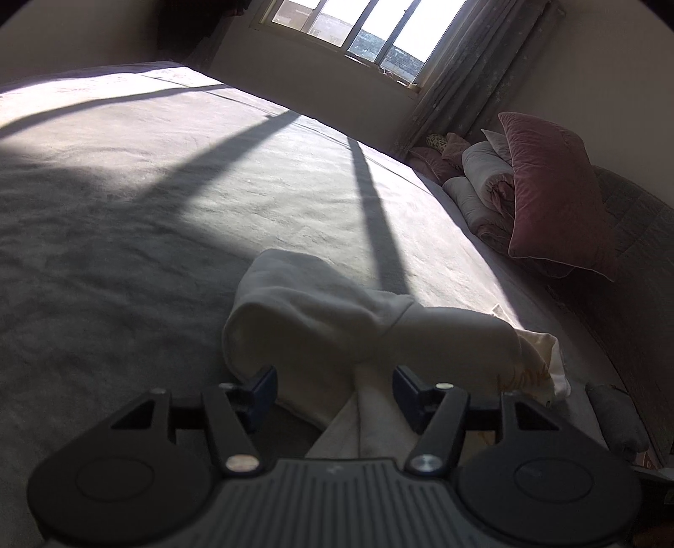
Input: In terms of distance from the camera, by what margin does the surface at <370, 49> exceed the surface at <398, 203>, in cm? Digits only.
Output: 119.3
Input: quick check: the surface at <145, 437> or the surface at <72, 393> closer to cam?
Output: surface at <145, 437>
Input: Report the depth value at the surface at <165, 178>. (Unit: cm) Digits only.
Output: 32.1
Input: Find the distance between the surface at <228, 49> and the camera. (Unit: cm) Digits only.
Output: 173.7
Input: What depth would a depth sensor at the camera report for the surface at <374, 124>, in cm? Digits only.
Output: 216.6
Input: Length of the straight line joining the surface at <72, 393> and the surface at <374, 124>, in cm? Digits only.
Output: 250.8
